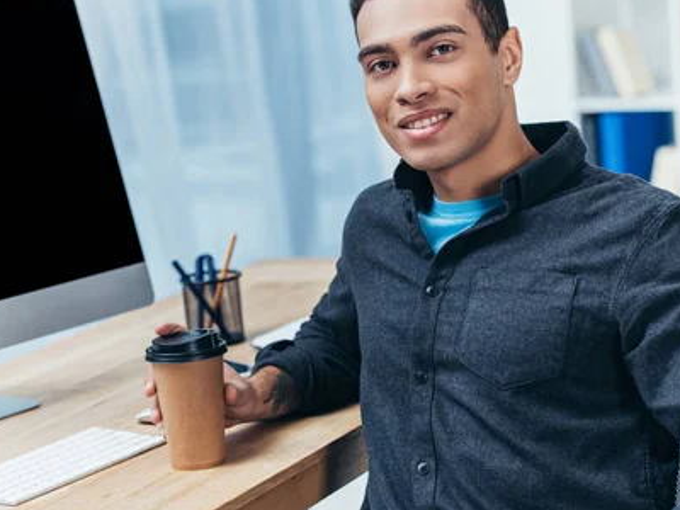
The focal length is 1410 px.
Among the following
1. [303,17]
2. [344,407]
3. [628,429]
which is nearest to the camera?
[628,429]

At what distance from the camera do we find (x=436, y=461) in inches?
60.2

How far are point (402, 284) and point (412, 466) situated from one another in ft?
0.71

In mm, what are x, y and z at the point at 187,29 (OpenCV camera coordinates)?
(-417, -617, 3864)

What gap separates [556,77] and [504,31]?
274cm

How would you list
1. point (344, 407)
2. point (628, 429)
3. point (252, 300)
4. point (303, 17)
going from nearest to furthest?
point (628, 429) → point (344, 407) → point (252, 300) → point (303, 17)

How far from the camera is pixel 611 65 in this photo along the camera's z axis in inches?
166

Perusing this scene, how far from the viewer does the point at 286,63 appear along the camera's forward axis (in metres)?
4.31

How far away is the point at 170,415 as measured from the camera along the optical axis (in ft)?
5.07

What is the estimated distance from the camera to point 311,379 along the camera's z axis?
1.75 m

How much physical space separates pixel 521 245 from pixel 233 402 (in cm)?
39

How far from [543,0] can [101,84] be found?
1462 millimetres

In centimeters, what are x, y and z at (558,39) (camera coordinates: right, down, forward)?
(65, -64, 427)

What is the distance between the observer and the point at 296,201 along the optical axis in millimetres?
4387

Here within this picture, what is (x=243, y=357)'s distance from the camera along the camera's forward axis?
2030 mm

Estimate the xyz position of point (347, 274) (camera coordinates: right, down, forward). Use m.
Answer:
(0.01, 0.02, 1.77)

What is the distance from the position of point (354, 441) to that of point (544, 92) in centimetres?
284

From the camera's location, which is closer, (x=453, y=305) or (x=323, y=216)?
(x=453, y=305)

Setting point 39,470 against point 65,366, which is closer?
point 39,470

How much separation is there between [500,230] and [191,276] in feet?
2.47

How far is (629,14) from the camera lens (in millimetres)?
4350

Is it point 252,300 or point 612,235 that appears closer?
point 612,235

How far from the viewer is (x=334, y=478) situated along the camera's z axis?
1658 mm
